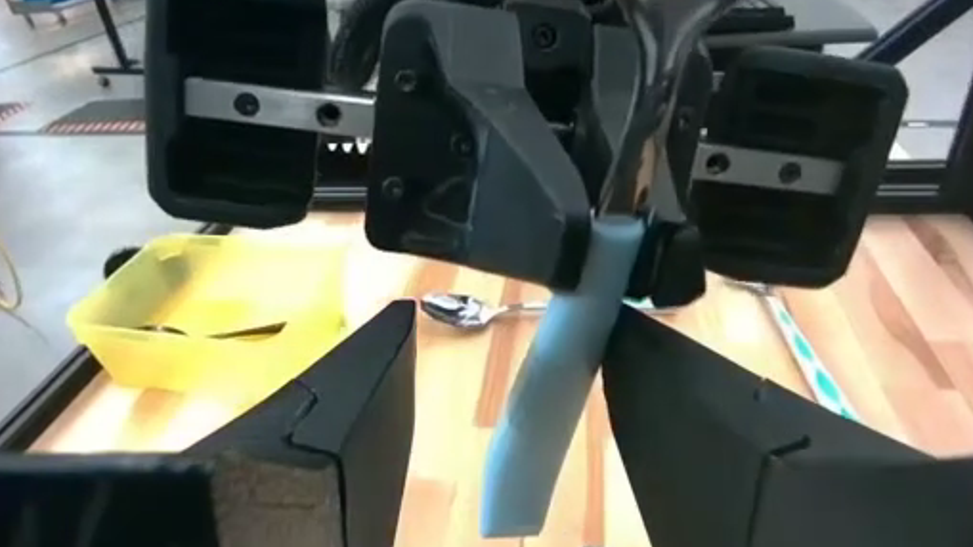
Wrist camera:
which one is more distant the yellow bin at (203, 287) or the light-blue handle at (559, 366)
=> That's the yellow bin.
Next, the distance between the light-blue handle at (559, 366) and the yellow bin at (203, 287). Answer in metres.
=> Around 0.533m.
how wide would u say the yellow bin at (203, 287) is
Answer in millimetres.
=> About 203mm across.
